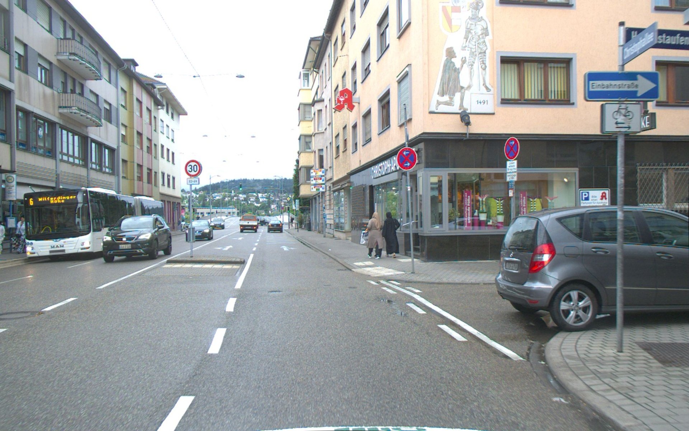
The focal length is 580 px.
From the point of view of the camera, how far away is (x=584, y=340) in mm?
6840

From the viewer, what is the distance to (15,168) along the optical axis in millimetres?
24980

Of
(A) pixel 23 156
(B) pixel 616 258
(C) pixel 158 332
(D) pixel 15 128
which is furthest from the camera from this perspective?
(A) pixel 23 156

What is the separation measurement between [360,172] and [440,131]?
12935 millimetres

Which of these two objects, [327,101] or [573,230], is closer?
[573,230]

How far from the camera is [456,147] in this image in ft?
59.3

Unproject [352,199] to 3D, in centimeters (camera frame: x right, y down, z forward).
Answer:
(15, -67, 3276)

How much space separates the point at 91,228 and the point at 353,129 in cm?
1514

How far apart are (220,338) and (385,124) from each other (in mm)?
18946

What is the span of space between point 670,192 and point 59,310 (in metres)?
18.5

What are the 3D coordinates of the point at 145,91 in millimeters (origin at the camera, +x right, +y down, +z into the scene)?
(-20194, -11356, 57167)

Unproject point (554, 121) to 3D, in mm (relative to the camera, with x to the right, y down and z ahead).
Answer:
(6564, -2776, 18632)

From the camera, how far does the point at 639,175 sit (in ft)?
62.5

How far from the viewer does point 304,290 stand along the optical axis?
12.0m

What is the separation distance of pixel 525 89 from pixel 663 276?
12.0 metres

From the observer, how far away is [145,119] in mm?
56906

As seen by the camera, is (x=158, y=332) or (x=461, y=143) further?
(x=461, y=143)

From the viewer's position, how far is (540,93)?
1906 centimetres

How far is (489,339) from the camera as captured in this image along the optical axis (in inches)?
283

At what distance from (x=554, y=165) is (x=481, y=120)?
2.83 metres

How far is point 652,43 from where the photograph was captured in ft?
18.5

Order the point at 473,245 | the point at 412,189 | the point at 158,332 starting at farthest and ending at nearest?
1. the point at 412,189
2. the point at 473,245
3. the point at 158,332

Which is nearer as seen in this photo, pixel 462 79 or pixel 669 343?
pixel 669 343
